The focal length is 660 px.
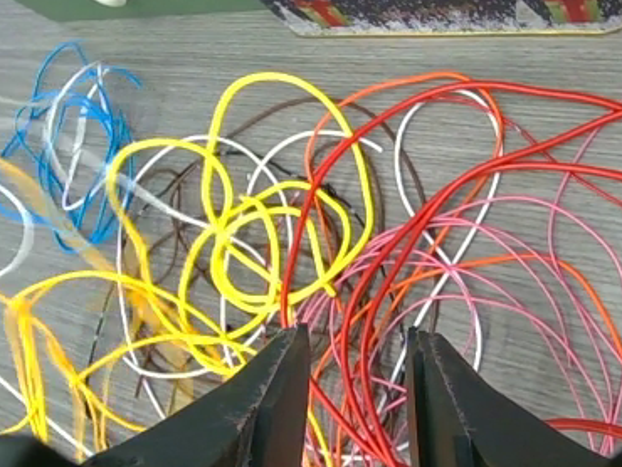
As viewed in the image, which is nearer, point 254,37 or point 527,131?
point 527,131

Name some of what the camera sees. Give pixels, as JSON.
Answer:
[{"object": "red cables", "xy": [500, 165]}]

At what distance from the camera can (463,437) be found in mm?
82

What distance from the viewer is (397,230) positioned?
27.6 cm

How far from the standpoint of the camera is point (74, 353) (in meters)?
0.371

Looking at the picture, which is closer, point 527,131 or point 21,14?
point 527,131

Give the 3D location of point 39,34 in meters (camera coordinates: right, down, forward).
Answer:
(-0.174, -0.128, 0.447)

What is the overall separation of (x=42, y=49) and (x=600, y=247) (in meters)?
0.366

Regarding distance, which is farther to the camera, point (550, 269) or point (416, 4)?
point (416, 4)

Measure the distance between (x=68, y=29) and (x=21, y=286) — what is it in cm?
16.3

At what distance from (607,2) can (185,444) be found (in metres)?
0.225

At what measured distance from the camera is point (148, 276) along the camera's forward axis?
0.348m

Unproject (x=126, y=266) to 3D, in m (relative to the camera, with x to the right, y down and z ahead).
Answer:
(-0.097, 0.018, 0.359)

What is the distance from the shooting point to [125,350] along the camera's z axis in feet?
1.146

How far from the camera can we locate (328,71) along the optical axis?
32.1 centimetres

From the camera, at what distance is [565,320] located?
0.240 metres

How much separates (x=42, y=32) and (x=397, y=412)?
34.1 centimetres

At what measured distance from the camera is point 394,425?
0.264m
